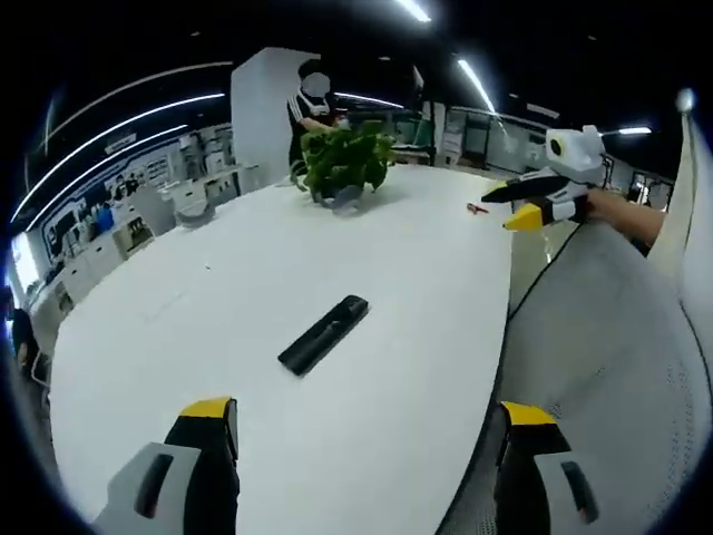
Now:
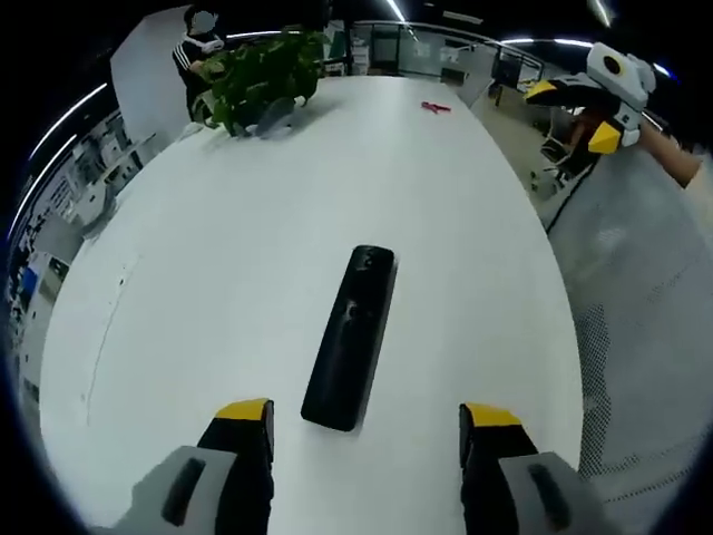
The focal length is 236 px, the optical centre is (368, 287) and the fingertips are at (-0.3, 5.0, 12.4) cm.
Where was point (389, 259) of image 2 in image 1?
[364, 306]
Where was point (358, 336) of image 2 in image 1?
[326, 338]
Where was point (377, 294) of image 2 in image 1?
[347, 322]
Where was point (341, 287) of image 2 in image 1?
[330, 312]
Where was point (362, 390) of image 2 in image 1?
[312, 363]
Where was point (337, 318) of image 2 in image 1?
[321, 326]
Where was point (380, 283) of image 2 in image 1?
[352, 317]
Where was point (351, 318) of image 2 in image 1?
[331, 328]
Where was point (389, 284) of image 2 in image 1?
[358, 320]
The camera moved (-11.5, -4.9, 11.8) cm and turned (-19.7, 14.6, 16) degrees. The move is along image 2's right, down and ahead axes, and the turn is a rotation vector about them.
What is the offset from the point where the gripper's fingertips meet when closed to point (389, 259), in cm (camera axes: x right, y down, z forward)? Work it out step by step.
In image 1: (364, 306)
Lens distortion: small
Corrected for the turn = (364, 306) rotated by (19.7, -14.6, -16) degrees = (295, 233)
Disparity in x = 295 - 389 = -94 px
Pixels from centre = 295 - 368 = -73 px
Depth = (focal length * move right - pixels from centre * move ahead) / disparity = (236 * (-11.5) - (-73) * 11.8) / (-94) = (-2714 - (-861.4)) / (-94) = -1852.6 / (-94) = 19.7 cm
Right of the camera = (x - centre x) * depth / focal length = (389 - 368) * 19.7 / 236 = 1.8 cm
Down from the camera = (y - centre y) * depth / focal length = (259 - 287) * 19.7 / 236 = -2.3 cm
From the fingertips = (right, down, depth) - fingertips = (1.8, -2.3, 19.7) - (-0.3, 5.0, 12.4) = (2.1, -7.3, 7.3) cm
Would closing now pinch that exact spot? no
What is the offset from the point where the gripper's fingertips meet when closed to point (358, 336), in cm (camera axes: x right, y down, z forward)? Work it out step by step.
In image 1: (326, 338)
Lens distortion: small
Corrected for the turn = (326, 338) rotated by (19.7, -14.6, -16) degrees = (267, 276)
Disparity in x = 267 - 358 = -91 px
Pixels from centre = 267 - 368 = -101 px
Depth = (focal length * move right - pixels from centre * move ahead) / disparity = (236 * (-11.5) - (-101) * 11.8) / (-91) = (-2714 - (-1191.8)) / (-91) = -1522.2 / (-91) = 16.7 cm
Right of the camera = (x - centre x) * depth / focal length = (358 - 368) * 16.7 / 236 = -0.7 cm
Down from the camera = (y - centre y) * depth / focal length = (336 - 287) * 16.7 / 236 = 3.5 cm
From the fingertips = (right, down, depth) - fingertips = (-0.7, 3.5, 16.7) - (-0.3, 5.0, 12.4) = (-0.4, -1.5, 4.3) cm
Would closing now pinch that exact spot? no
